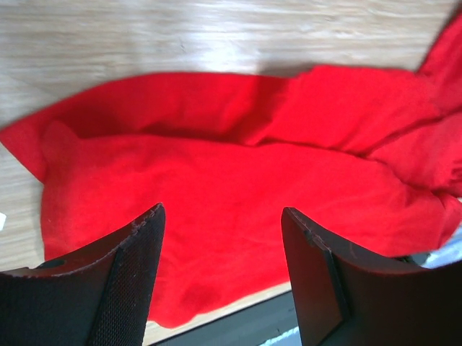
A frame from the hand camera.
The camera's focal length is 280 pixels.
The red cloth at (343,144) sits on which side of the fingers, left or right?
right
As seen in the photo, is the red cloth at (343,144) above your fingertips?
yes
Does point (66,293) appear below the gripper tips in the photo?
yes
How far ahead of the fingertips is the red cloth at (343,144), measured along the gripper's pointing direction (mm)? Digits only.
123
